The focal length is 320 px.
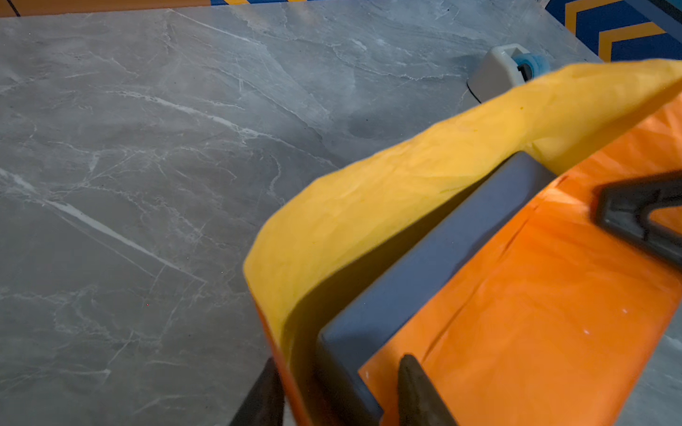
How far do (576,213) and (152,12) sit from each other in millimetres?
443

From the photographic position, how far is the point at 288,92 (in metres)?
0.331

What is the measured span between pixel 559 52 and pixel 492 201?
48.4 cm

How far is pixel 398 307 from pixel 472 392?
32mm

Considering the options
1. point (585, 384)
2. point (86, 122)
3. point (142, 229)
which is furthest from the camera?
point (86, 122)

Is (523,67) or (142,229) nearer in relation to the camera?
(142,229)

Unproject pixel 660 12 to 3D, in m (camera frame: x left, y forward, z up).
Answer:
(-0.476, 0.455, 0.280)

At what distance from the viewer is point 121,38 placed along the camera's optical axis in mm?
326

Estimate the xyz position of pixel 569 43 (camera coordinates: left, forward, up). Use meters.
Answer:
(-0.361, 0.485, 0.252)

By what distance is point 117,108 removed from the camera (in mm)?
285

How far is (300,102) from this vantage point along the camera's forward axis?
0.327 m

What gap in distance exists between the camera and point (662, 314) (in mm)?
119

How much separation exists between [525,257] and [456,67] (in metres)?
0.348

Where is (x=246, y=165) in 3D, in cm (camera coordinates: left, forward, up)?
(8.4, 27.9, 4.0)

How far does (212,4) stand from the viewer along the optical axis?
0.404 metres

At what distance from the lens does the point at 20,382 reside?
18.7 cm

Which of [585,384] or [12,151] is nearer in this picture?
[585,384]

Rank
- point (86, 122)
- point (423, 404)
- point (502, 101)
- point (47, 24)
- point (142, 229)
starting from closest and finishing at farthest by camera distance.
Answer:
1. point (423, 404)
2. point (502, 101)
3. point (142, 229)
4. point (86, 122)
5. point (47, 24)

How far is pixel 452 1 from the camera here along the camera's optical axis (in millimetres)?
486

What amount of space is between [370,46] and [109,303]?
14.37 inches

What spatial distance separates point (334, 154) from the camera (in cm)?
30.2

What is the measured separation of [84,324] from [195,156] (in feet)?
0.447

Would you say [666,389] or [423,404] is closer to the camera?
[423,404]
